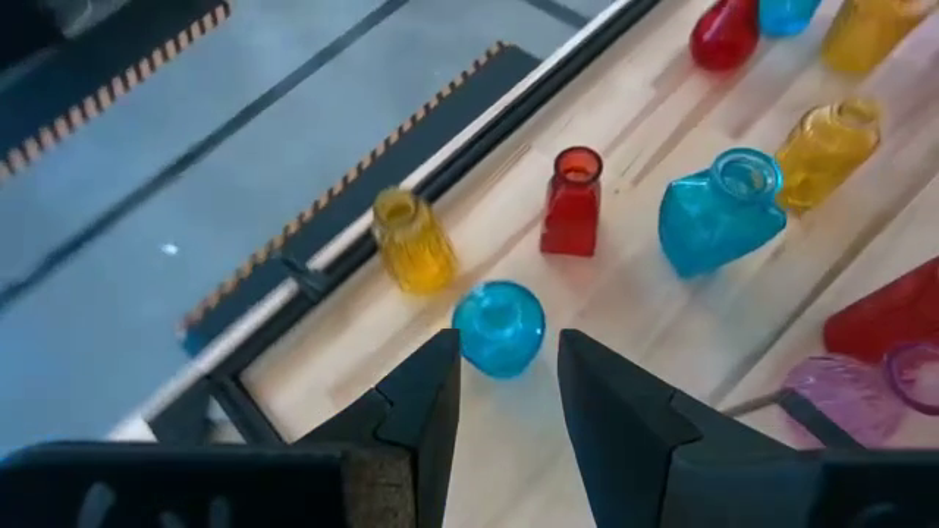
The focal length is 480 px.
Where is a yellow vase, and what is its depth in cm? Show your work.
Pixel: (418, 257)
Opposite edges: (381, 252), (441, 228)
Span in the image = sqrt((441 - 381)^2 + (252 - 228)^2) = 65 px
Real span: about 5.4 cm
Depth = focal length * real span / span in the image = 480 * 5.4 / 65 = 39.9 cm
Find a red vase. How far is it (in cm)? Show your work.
Pixel: (572, 214)
Opposite edges: (548, 197), (599, 204)
Span in the image = sqrt((599 - 548)^2 + (204 - 197)^2) = 51 px
Real span: about 4.2 cm
Depth = focal length * real span / span in the image = 480 * 4.2 / 51 = 39.5 cm
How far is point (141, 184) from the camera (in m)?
1.68
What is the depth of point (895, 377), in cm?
23.5
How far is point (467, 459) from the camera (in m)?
0.39
